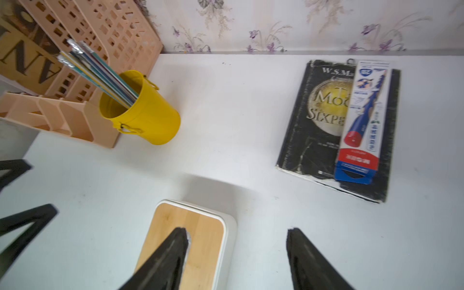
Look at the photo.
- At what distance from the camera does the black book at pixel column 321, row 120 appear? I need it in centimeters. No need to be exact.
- About 28 cm.
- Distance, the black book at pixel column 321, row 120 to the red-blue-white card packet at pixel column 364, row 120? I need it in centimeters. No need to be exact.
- Looks like 6 cm.
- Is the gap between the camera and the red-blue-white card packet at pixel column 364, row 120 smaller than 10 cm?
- No
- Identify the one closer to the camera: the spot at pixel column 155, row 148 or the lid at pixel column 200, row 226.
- The nearer one is the lid at pixel column 200, row 226.
